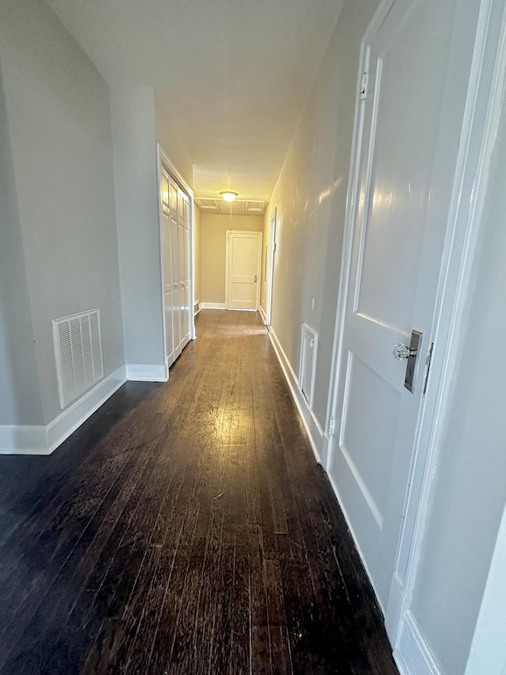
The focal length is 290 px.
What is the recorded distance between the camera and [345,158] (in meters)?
1.51

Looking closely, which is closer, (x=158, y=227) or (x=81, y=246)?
(x=81, y=246)

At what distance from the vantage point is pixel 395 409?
3.32 ft

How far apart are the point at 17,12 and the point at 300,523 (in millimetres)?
2933

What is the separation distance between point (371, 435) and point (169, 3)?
2.58 metres

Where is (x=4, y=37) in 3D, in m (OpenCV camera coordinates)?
(-1.22, -1.48, 1.39)

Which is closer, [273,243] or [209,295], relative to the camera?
[273,243]

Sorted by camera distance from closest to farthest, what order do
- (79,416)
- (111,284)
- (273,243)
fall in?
(79,416) → (111,284) → (273,243)

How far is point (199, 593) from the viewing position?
1.06m

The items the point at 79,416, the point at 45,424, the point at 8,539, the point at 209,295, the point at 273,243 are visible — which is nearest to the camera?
the point at 8,539

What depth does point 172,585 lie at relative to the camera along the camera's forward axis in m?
1.09

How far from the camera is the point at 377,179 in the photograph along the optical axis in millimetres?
1152

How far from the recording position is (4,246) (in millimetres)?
1561

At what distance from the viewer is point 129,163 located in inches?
100

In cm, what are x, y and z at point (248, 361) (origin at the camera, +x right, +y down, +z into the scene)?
(-6, 30, 378)

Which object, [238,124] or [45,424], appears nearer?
[45,424]

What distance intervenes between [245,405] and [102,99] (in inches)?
111

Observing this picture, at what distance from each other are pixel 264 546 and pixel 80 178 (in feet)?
8.43

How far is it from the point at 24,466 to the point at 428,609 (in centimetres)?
203

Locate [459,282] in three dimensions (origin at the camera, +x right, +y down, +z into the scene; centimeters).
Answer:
(49, -13, 68)

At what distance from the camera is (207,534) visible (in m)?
1.30

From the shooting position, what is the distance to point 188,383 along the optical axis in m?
2.98

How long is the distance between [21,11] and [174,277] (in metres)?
2.18
